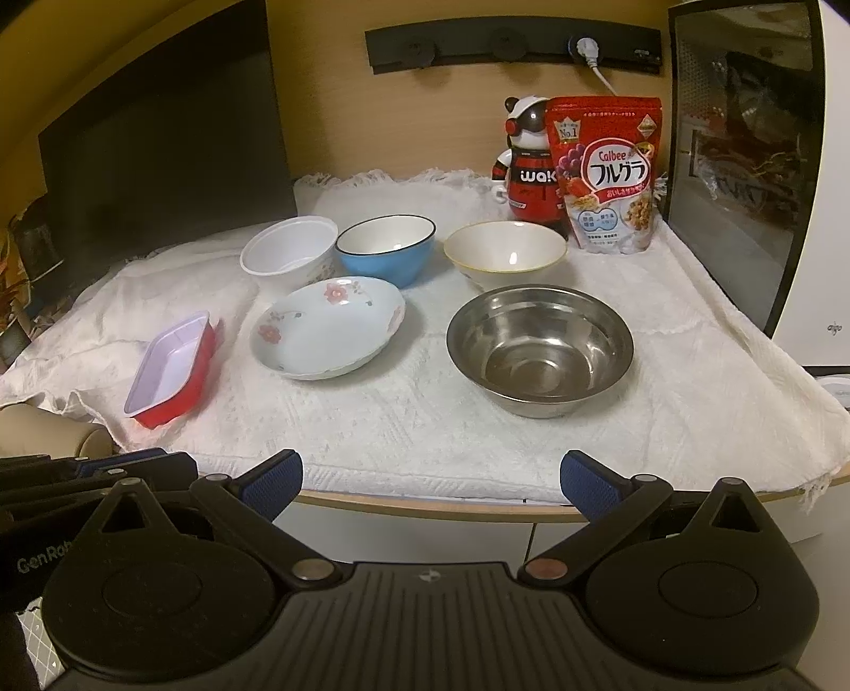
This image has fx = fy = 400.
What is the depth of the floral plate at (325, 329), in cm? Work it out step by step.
Physical size ≈ 18.8 cm
Opposite edges: (253, 354), (405, 303)
Size in pixels = √((405 − 253)² + (354 − 303)²) = 160 px
Distance from the camera = focal length × physical size / size in pixels = 400 × 18.8 / 160 = 47.0 cm
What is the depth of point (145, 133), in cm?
54.9
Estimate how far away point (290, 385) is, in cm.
41.5
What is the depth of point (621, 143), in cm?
46.8
